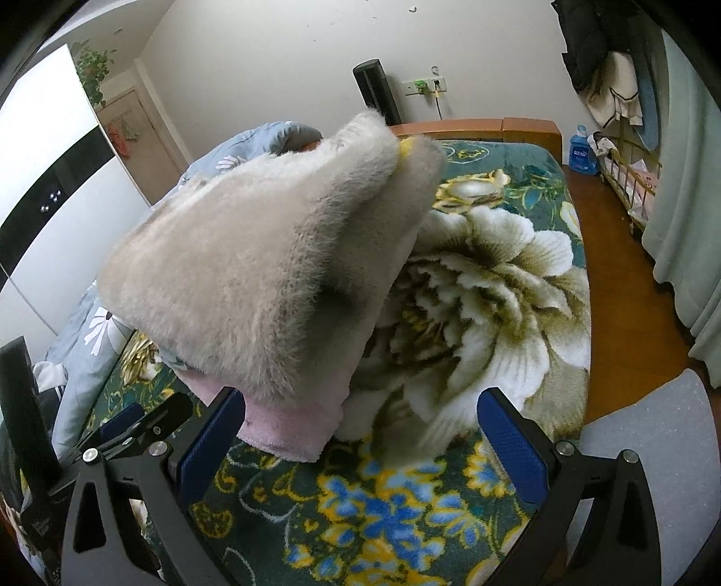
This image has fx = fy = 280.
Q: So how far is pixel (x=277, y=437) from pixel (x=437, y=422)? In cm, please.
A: 9.0 cm
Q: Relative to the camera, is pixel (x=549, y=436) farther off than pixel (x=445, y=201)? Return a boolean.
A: False
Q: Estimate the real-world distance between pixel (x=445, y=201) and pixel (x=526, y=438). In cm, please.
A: 25.8 cm
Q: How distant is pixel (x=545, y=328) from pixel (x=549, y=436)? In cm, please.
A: 7.4 cm
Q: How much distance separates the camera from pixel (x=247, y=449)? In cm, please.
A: 18.5 cm
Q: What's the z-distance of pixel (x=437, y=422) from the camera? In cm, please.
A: 14.9 cm
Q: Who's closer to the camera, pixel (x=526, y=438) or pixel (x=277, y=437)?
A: Pixel (x=526, y=438)
